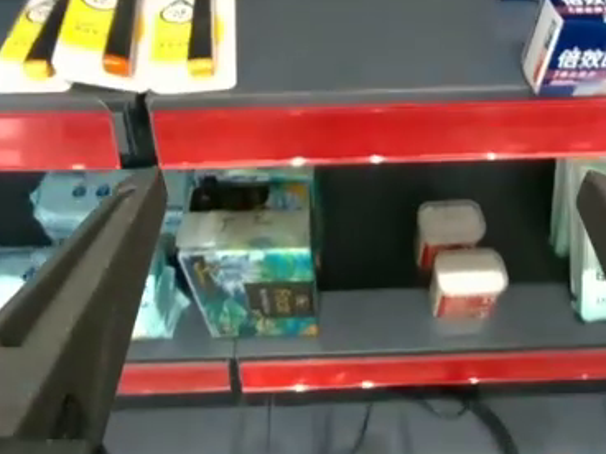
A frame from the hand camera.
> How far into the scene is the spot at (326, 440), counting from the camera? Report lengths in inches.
37.5 inches
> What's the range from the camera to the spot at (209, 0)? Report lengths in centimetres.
40.9 centimetres
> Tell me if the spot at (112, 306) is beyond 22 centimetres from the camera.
nope
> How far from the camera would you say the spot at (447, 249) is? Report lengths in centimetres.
68.3 centimetres
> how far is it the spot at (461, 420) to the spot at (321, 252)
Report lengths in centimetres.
46.0 centimetres
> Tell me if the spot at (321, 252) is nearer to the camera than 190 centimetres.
yep
